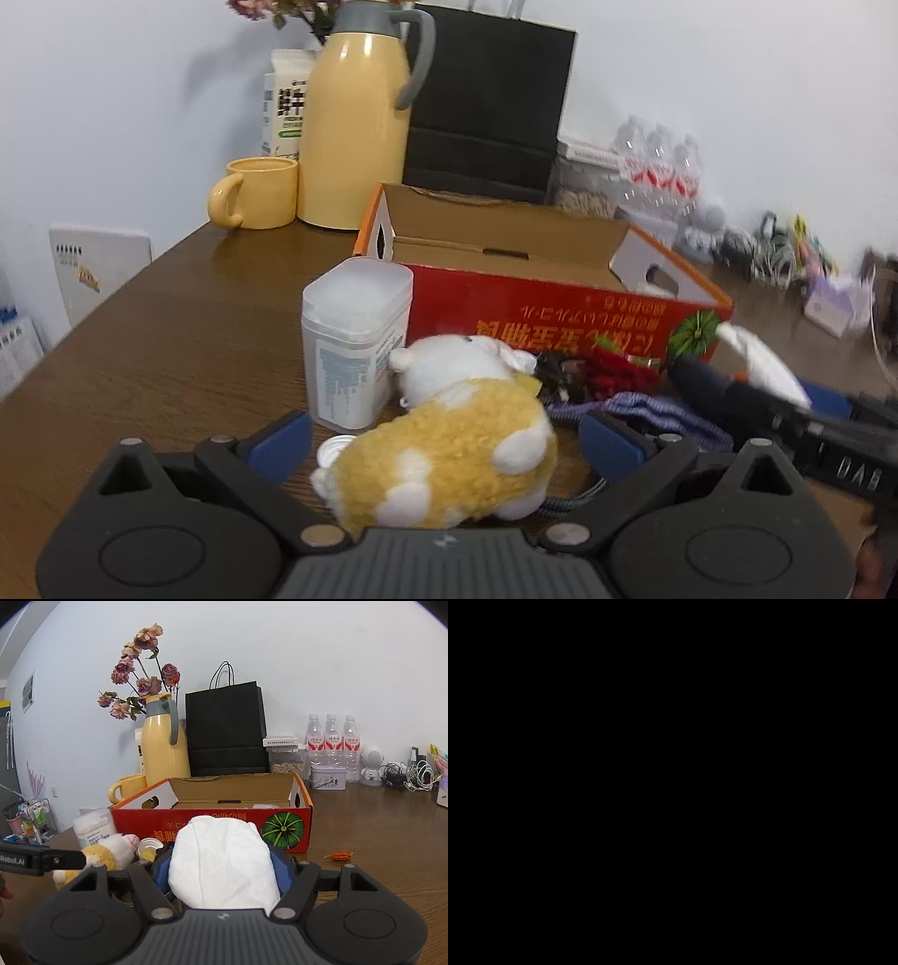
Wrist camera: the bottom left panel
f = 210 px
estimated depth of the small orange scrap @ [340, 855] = 0.242 meters.
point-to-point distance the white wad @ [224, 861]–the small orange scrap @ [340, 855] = 0.212 meters.
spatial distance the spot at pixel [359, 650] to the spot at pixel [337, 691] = 0.205 meters.
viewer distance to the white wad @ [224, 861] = 0.103 meters.
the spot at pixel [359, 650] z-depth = 0.461 meters.
